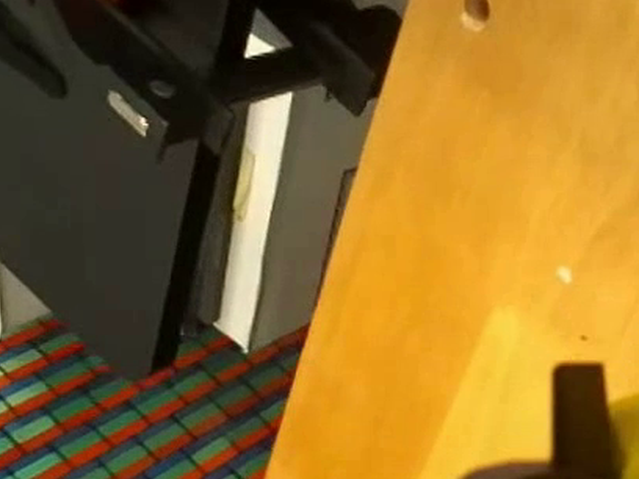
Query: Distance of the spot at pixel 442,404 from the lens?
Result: The depth is 41.0 cm.
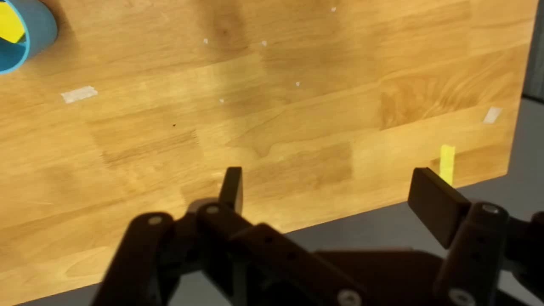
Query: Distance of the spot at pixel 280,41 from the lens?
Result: The depth is 40.2 cm.
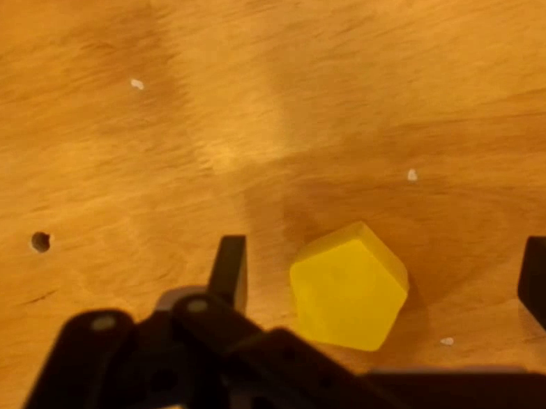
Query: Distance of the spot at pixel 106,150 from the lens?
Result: The depth is 22.8 cm.
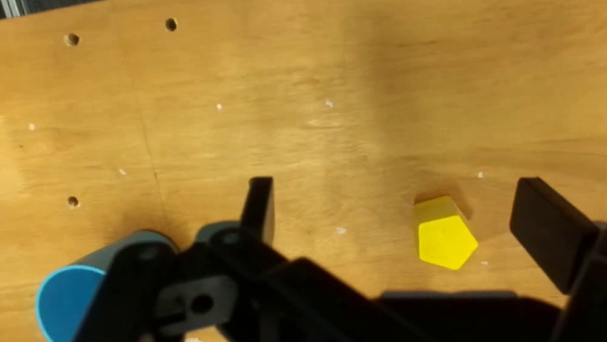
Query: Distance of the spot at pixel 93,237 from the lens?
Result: The depth is 39.1 cm.
